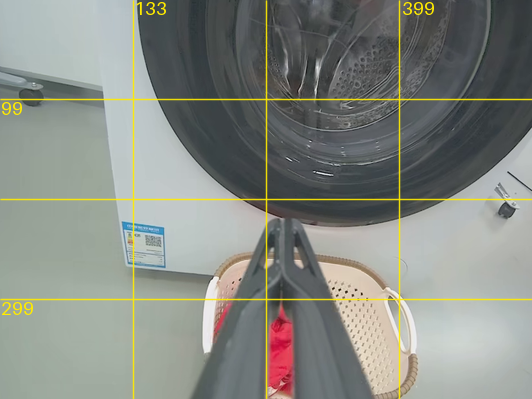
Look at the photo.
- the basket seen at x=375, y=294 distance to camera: 538 millimeters
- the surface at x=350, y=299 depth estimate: 574 millimeters
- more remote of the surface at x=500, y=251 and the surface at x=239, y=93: the surface at x=500, y=251
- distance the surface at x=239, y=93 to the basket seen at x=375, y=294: 401 millimeters
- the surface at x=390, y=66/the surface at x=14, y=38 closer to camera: the surface at x=390, y=66
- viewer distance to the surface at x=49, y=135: 953 millimeters
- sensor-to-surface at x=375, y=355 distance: 504 millimeters
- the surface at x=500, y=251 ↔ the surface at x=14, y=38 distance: 1699 millimeters
